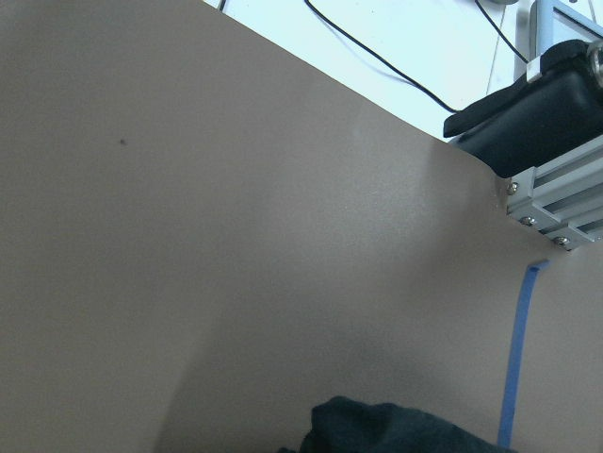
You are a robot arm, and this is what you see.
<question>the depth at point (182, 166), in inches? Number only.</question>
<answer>9.7</answer>
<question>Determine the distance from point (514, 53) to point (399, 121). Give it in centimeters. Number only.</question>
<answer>36.1</answer>
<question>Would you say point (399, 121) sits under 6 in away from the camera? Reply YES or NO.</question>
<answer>NO.</answer>
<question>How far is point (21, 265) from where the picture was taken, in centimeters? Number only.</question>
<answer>20.3</answer>
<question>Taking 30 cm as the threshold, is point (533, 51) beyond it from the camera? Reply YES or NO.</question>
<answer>YES.</answer>
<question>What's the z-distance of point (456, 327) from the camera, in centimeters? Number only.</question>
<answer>28.0</answer>
